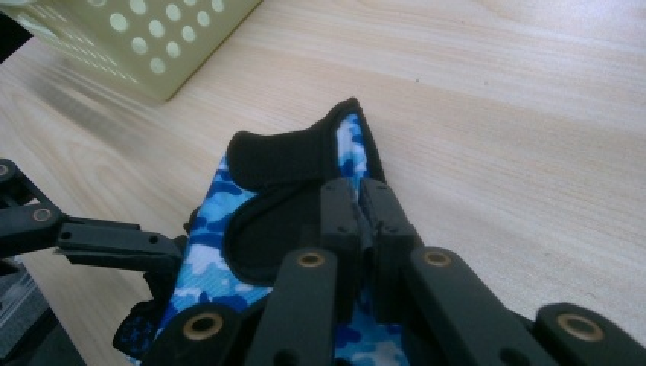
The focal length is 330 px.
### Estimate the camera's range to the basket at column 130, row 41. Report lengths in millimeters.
190 millimeters

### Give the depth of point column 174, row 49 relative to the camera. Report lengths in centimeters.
21.1 centimeters

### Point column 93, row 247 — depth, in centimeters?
11.2 centimeters

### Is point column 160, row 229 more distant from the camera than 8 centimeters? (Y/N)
Y

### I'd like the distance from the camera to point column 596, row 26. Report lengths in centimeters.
14.9 centimeters

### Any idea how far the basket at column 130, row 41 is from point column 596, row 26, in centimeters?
23.8 centimeters

